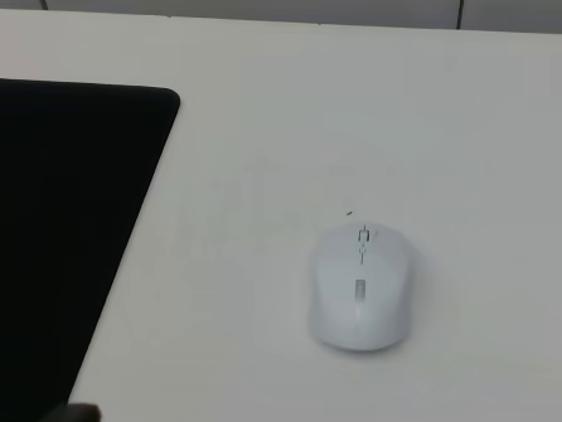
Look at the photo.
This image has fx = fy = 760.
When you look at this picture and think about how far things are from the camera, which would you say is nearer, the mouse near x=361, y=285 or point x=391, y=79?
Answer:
the mouse near x=361, y=285
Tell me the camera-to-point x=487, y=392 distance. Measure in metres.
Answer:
approx. 0.410 meters
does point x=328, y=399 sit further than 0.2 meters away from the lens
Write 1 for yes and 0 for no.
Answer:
1
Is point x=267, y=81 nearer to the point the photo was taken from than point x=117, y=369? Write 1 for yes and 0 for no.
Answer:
0
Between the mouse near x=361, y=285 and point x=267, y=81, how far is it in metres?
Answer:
approx. 0.245 meters
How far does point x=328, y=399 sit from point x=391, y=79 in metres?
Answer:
approx. 0.297 meters
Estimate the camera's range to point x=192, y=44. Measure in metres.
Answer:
approx. 0.672 meters
